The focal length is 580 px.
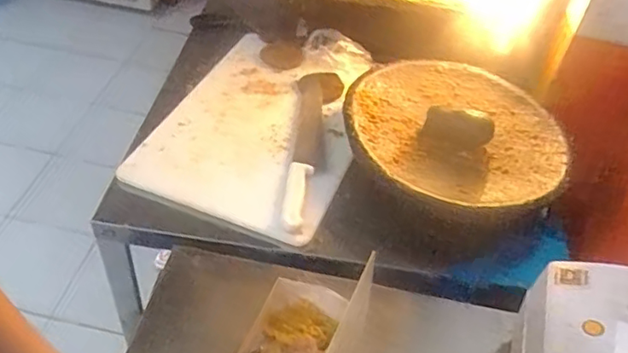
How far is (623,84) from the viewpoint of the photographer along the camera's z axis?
3.148ft

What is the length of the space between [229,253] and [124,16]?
6.904ft

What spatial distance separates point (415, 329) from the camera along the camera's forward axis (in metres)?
0.713

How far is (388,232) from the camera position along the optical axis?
2.580ft

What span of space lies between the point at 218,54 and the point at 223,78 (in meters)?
0.081

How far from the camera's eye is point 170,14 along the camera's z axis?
256.7 cm

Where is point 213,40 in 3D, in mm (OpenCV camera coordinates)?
(-188, -256, 1090)

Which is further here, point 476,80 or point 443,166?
point 476,80

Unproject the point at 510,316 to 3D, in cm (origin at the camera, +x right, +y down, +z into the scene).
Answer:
(24.5, 17.5, 72.2)

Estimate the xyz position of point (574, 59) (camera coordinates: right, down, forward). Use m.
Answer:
(0.446, -0.201, 0.994)

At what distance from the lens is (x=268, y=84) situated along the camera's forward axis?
1.000 m

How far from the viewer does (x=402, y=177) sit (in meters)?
0.807

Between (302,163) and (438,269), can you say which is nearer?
(438,269)

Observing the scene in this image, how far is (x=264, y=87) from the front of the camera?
99.2cm

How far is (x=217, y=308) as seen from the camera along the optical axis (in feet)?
2.295

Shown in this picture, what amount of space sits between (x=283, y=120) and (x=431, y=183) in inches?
10.59

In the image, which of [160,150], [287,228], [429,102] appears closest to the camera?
[287,228]

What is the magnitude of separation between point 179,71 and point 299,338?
549mm

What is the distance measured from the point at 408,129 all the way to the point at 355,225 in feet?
0.675

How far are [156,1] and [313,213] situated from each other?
2.059 m

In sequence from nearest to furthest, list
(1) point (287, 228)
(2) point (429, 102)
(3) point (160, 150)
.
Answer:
(1) point (287, 228)
(3) point (160, 150)
(2) point (429, 102)

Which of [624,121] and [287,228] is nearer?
[287,228]

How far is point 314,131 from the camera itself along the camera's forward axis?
3.007ft
